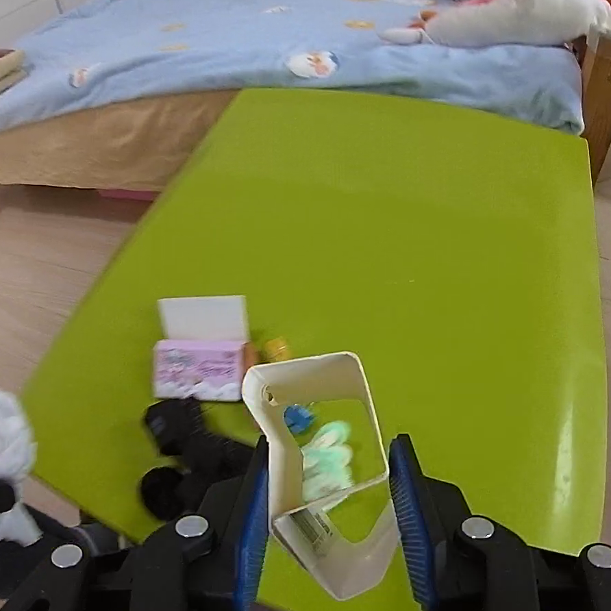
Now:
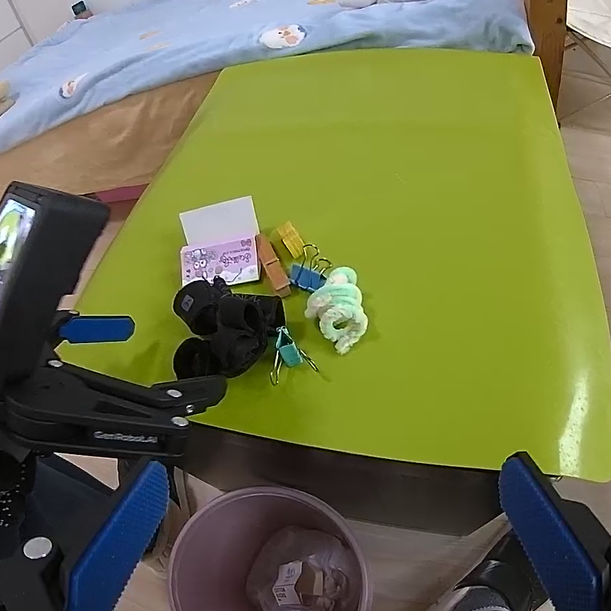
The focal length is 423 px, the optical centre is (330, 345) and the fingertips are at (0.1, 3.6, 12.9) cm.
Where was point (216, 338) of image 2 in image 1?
[184, 484]
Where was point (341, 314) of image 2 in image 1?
[324, 484]
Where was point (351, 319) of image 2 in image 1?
[334, 488]
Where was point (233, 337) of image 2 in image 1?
[203, 487]
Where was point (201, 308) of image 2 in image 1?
[171, 438]
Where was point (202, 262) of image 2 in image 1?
[179, 365]
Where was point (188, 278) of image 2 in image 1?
[161, 381]
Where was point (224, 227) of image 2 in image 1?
[208, 323]
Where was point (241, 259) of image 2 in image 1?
[222, 373]
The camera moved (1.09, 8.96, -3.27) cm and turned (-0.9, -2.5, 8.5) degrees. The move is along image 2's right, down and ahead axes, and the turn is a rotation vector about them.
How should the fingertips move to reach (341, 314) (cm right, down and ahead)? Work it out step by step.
Match in image 1: (324, 484)
Lens distortion: small
Without the rotation = (324, 484) rotated by (0.9, 2.5, -8.5) degrees = (362, 475)
Disparity in y = 475 - 314 = 161 px
Pixels from centre = 475 - 345 = 130 px
Depth = (focal length · move down - pixels from centre · move ahead) / disparity = (423 · 8.96 - 130 · (-3.27)) / 161 = (3790.08 - (-425.1)) / 161 = 4215.18 / 161 = 26.2 cm
Right of the camera = (x - centre x) · depth / focal length = (341 - 330) · 26.2 / 423 = 0.7 cm
Down from the camera = (y - centre y) · depth / focal length = (314 - 345) · 26.2 / 423 = -1.9 cm
From the fingertips = (right, down, depth) - fingertips = (0.7, -1.9, 26.2) - (0.1, 3.6, 12.9) = (0.6, -5.5, 13.3) cm
Between the fingers? no
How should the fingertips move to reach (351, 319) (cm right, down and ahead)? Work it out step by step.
Match in image 1: (334, 488)
Lens distortion: small
Without the rotation = (334, 488) rotated by (0.9, 2.5, -8.5) degrees = (373, 477)
Disparity in y = 477 - 319 = 158 px
Pixels from centre = 477 - 345 = 132 px
Depth = (focal length · move down - pixels from centre · move ahead) / disparity = (423 · 8.96 - 132 · (-3.27)) / 158 = (3790.08 - (-431.64)) / 158 = 4221.72 / 158 = 26.7 cm
Right of the camera = (x - centre x) · depth / focal length = (351 - 330) · 26.7 / 423 = 1.3 cm
Down from the camera = (y - centre y) · depth / focal length = (319 - 345) · 26.7 / 423 = -1.6 cm
From the fingertips = (right, down, depth) - fingertips = (1.3, -1.6, 26.7) - (0.1, 3.6, 12.9) = (1.2, -5.2, 13.8) cm
Between the fingers? no
